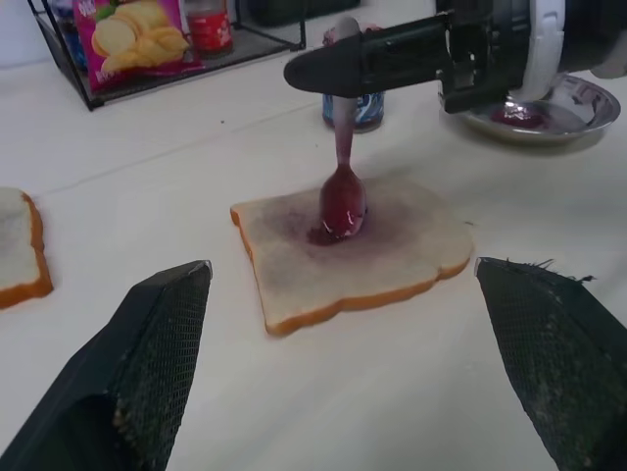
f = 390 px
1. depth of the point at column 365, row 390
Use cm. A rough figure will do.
Depth: 17 centimetres.
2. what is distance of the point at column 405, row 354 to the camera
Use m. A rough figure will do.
Depth: 0.19 metres.
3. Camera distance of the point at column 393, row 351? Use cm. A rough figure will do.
Roughly 19 centimetres.
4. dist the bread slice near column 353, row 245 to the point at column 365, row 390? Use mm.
Roughly 83 millimetres.
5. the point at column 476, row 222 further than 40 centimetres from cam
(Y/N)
N
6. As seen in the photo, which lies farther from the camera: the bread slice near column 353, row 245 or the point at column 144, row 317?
The bread slice near column 353, row 245, by depth.
